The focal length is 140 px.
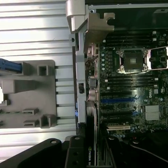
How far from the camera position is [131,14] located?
300 mm

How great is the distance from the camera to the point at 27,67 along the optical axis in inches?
16.26

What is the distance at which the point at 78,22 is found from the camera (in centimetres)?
26.4

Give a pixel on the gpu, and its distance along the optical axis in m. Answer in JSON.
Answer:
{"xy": [90, 122], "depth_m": 0.139}

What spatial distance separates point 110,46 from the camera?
1.344 ft

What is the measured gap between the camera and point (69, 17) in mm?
269

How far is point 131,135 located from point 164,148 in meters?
0.099

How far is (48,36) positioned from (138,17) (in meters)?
0.262

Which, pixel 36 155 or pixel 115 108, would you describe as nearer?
pixel 36 155

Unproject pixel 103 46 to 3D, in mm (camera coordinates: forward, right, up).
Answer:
(409, 57, 112)

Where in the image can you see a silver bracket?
[94,31]

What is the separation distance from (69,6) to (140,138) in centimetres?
37.8

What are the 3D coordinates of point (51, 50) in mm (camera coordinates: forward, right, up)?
(432, -101, 104)

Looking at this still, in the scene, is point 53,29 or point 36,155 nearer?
point 36,155

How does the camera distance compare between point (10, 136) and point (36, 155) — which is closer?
point (36, 155)

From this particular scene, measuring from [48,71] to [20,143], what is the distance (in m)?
0.251

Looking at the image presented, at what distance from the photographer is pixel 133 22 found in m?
0.357

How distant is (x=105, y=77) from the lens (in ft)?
1.347

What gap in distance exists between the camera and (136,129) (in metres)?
0.414
